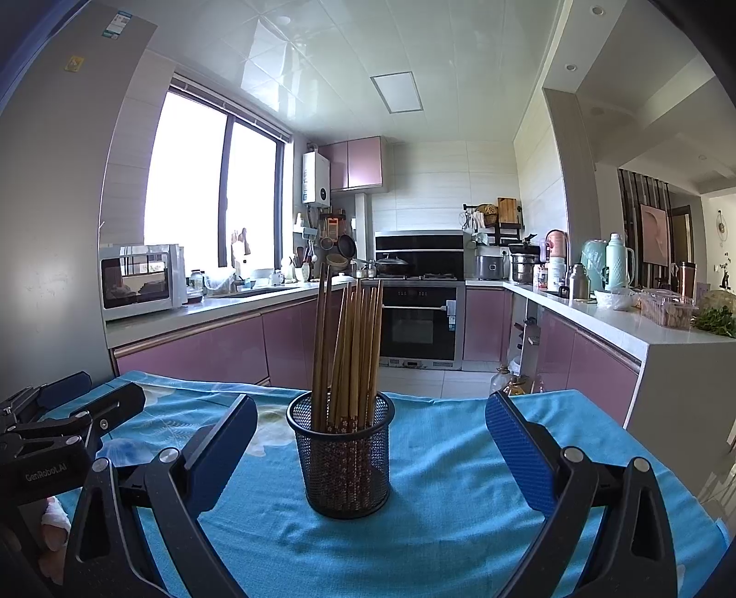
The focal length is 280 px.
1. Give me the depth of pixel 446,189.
2.65 meters.
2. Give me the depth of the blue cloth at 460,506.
0.21 meters.
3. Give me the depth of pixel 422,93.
1.65 meters.
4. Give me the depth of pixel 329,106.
1.87 meters.
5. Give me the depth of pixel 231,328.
1.03 meters.
